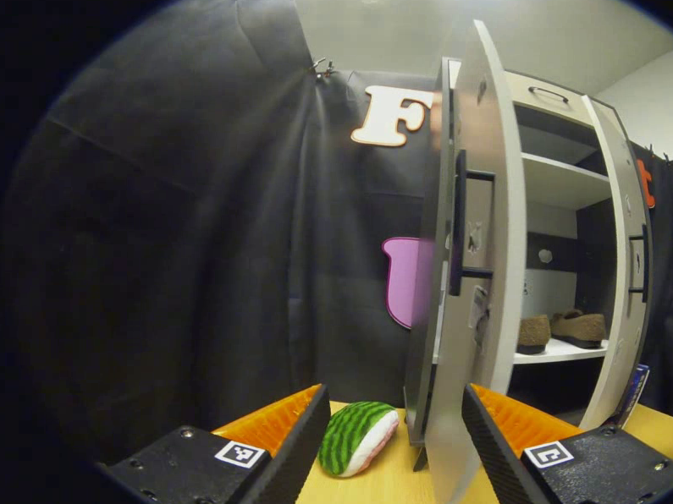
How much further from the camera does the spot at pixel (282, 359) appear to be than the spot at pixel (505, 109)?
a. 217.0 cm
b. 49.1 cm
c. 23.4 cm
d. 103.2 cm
b
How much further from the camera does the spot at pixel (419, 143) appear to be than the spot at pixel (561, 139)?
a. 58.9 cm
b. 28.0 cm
b
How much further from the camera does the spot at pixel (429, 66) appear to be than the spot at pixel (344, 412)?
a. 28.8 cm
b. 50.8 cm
a
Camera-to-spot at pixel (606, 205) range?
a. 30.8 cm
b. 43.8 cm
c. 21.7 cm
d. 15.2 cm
b
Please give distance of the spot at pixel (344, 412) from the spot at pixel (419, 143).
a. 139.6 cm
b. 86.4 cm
b
